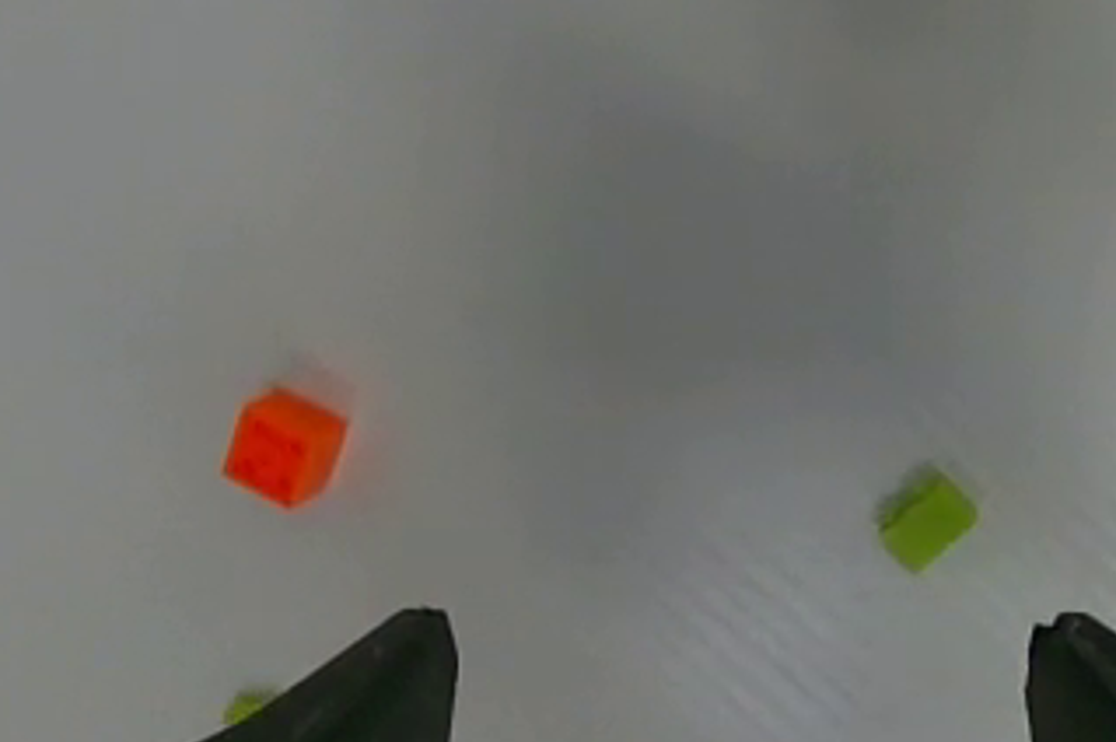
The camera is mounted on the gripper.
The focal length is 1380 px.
From the camera's view, does putting your hand on the left side of the orange brick at (285, 453) and pushing move the orange brick at (285, 453) toward the lime-green brick at (928, 512)?
1. no
2. yes
-> 2
If the orange brick at (285, 453) got shoved away from the lime-green brick at (928, 512), would it move to the right from the camera's view?
1. no
2. yes
-> 1
